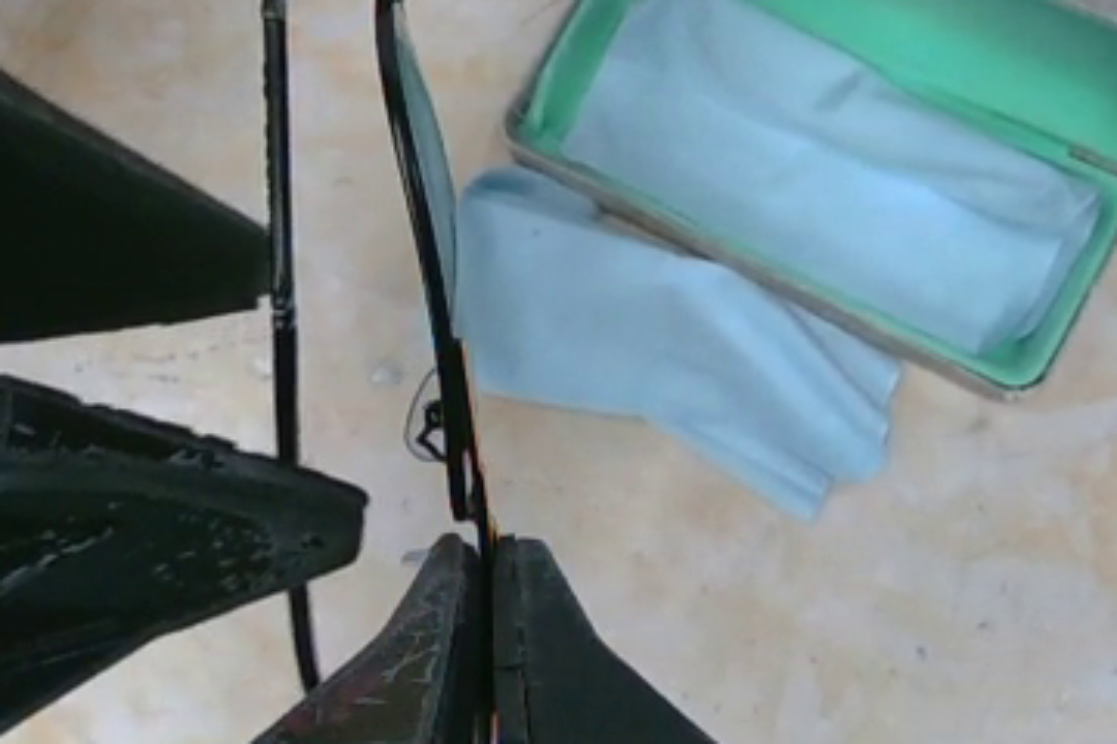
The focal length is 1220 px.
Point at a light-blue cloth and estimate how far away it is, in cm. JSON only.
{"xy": [581, 314], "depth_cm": 33.2}
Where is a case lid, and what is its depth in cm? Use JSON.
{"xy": [1003, 13], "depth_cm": 27.3}
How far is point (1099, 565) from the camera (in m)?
0.308
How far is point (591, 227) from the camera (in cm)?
33.5
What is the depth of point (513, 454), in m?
0.340
